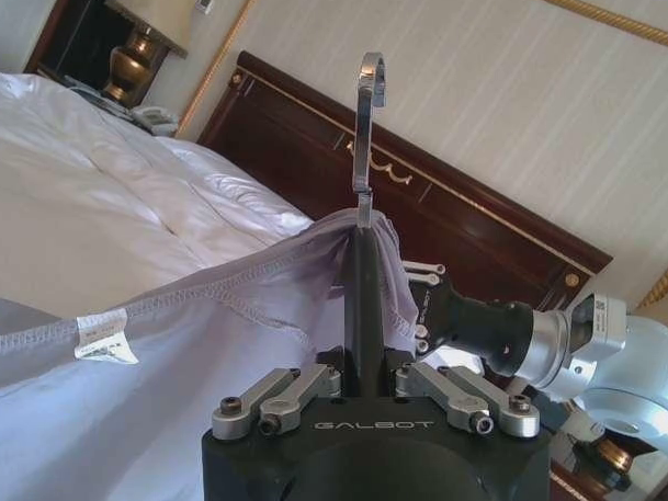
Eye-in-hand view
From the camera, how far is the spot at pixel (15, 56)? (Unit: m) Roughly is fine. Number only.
3.1
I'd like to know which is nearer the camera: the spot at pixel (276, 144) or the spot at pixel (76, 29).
spot at pixel (276, 144)
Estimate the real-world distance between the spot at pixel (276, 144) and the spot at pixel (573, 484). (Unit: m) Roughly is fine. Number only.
1.8
